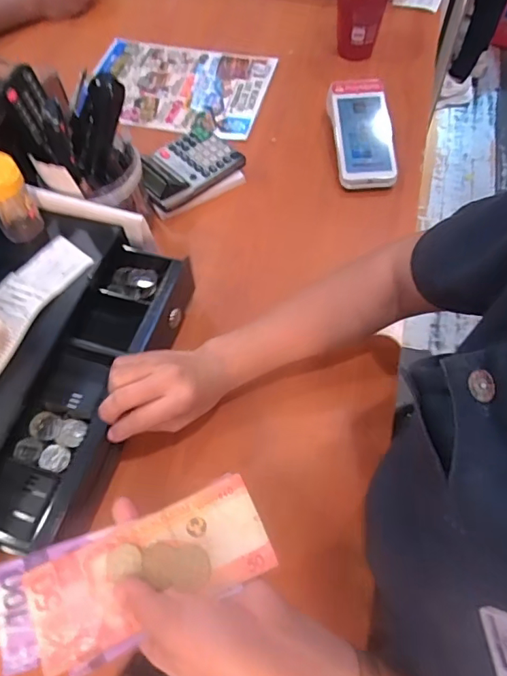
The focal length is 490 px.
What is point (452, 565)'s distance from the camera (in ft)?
0.832

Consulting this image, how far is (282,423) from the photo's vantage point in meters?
0.504

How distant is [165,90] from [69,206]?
359mm

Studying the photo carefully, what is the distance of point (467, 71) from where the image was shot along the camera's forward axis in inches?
78.05

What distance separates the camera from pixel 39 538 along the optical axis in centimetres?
42.4

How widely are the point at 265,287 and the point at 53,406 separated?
0.282 m

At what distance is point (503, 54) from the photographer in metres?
2.180

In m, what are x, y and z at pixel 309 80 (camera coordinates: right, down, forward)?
(0.090, -0.417, 0.790)

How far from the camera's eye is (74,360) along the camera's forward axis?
19.16 inches

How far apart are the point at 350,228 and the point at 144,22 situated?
2.241 ft

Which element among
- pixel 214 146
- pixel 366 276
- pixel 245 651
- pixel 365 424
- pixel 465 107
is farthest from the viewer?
pixel 465 107

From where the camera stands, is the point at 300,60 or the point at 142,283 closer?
the point at 142,283

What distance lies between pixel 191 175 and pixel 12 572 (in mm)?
488

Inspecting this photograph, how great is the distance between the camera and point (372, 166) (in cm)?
64.8

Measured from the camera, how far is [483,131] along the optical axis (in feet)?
6.481

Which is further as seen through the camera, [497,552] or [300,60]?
[300,60]

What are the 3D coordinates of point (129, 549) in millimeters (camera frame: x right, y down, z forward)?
(-82, 139, 329)

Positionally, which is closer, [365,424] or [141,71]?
[365,424]

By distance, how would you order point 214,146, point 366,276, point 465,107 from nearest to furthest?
point 366,276 → point 214,146 → point 465,107

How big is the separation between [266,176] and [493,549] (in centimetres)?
56.3

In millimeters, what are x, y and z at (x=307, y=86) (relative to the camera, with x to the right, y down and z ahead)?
(86, -402, 779)

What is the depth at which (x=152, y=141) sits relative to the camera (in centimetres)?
75.1

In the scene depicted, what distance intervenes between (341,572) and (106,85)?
555 millimetres
